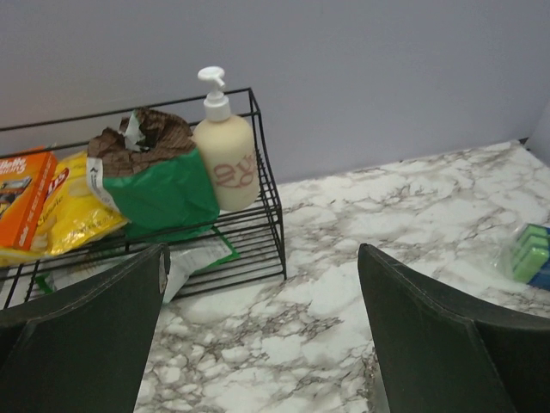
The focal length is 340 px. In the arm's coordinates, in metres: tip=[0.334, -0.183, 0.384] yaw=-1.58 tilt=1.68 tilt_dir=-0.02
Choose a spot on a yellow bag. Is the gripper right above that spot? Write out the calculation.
Yellow bag: pixel (73, 211)
Going straight down, the gripper lands: below the picture
Error right in the picture ~ -0.260 m
Error up in the picture ~ 0.216 m
Picture right, in the arm's axes = (cos(yaw), sin(yaw)) = (cos(-1.58), sin(-1.58)) = (-0.009, -1.000)
Picture up, in the arm's axes = (-sin(yaw), cos(yaw)) = (1.000, -0.009)
Move = error right * picture right + error up * picture up = -0.260 * (-0.009, -1.000) + 0.216 * (1.000, -0.009) = (0.218, 0.258) m
Target = tip + move = (0.334, -0.183) + (0.218, 0.258) = (0.552, 0.075) m
Length of the move = sqrt(0.218**2 + 0.258**2) = 0.338 m
Lined up (within 0.02 m)? 0.338 >= 0.02, so no
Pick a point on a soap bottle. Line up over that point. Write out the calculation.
Soap bottle: pixel (225, 159)
Going straight down, the gripper lands: below the picture
Error right in the picture ~ -0.061 m
Error up in the picture ~ 0.253 m
Picture right, in the arm's axes = (cos(yaw), sin(yaw)) = (cos(-1.58), sin(-1.58)) = (-0.009, -1.000)
Picture up, in the arm's axes = (-sin(yaw), cos(yaw)) = (1.000, -0.009)
Move = error right * picture right + error up * picture up = -0.061 * (-0.009, -1.000) + 0.253 * (1.000, -0.009) = (0.254, 0.059) m
Target = tip + move = (0.334, -0.183) + (0.254, 0.059) = (0.588, -0.124) m
Length of the move = sqrt(0.254**2 + 0.059**2) = 0.261 m
Already lined up (within 0.02 m)? 0.261 >= 0.02, so no
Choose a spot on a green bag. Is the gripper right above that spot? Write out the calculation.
Green bag: pixel (163, 194)
Going straight down, the gripper lands: below the picture
Error right in the picture ~ -0.132 m
Error up in the picture ~ 0.208 m
Picture right, in the arm's axes = (cos(yaw), sin(yaw)) = (cos(-1.58), sin(-1.58)) = (-0.009, -1.000)
Picture up, in the arm's axes = (-sin(yaw), cos(yaw)) = (1.000, -0.009)
Move = error right * picture right + error up * picture up = -0.132 * (-0.009, -1.000) + 0.208 * (1.000, -0.009) = (0.209, 0.130) m
Target = tip + move = (0.334, -0.183) + (0.209, 0.130) = (0.543, -0.053) m
Length of the move = sqrt(0.209**2 + 0.130**2) = 0.246 m
Lined up (within 0.02 m)? 0.246 >= 0.02, so no
